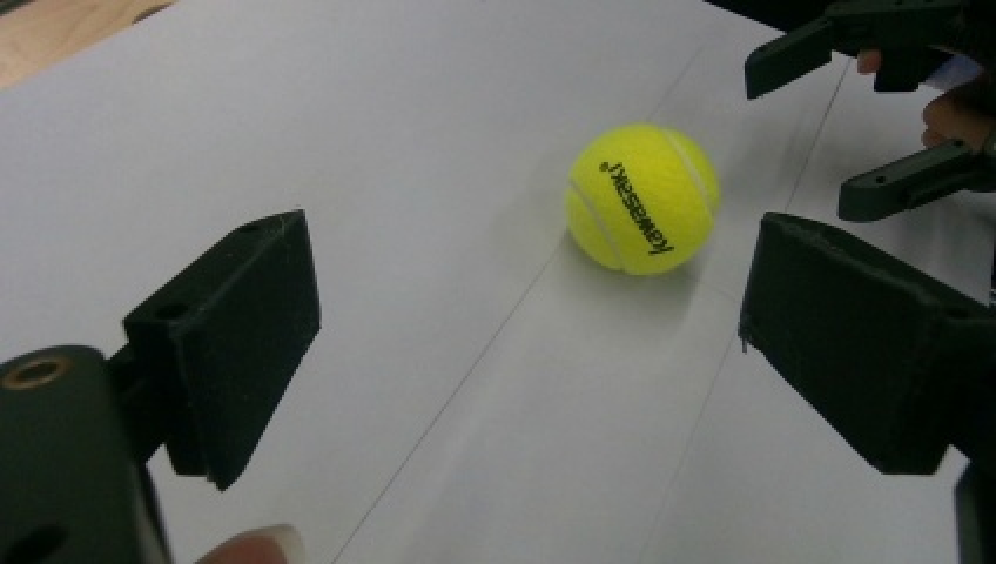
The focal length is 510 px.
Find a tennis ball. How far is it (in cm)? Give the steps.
Location: (644, 186)
Endpoints: (567, 199), (719, 199)
Size in the image = 719 - 567 = 152 px
Physical size ≈ 6.3 cm
Distance from the camera = focal length × physical size / size in the image = 510 × 6.3 / 152 = 21.1 cm
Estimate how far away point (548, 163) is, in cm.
28.6
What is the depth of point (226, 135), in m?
0.274
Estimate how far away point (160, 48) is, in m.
0.308
